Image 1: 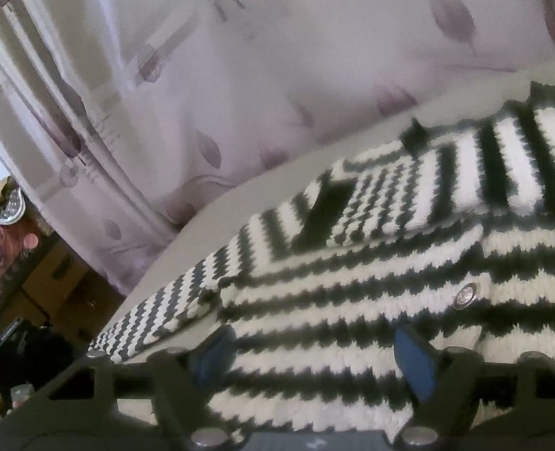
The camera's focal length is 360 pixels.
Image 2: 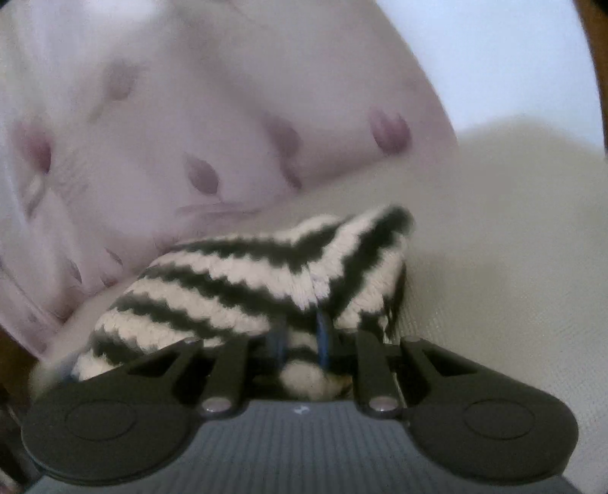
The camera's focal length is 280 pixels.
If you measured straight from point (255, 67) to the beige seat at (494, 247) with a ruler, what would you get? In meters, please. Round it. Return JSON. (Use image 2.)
{"answer_m": 0.34}
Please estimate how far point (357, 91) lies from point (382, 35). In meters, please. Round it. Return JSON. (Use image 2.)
{"answer_m": 0.09}
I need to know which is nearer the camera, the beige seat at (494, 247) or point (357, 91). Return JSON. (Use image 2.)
{"answer": "beige seat at (494, 247)"}
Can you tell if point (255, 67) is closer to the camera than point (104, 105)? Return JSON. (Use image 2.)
{"answer": true}
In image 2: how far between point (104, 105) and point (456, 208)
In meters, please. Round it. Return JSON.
{"answer_m": 0.55}
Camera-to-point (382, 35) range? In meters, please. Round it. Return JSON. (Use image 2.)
{"answer_m": 0.28}
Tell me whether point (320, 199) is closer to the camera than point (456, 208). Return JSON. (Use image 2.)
{"answer": false}
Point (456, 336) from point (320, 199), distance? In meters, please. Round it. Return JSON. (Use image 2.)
{"answer_m": 0.28}
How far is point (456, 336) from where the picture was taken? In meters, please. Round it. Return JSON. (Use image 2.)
{"answer_m": 0.14}
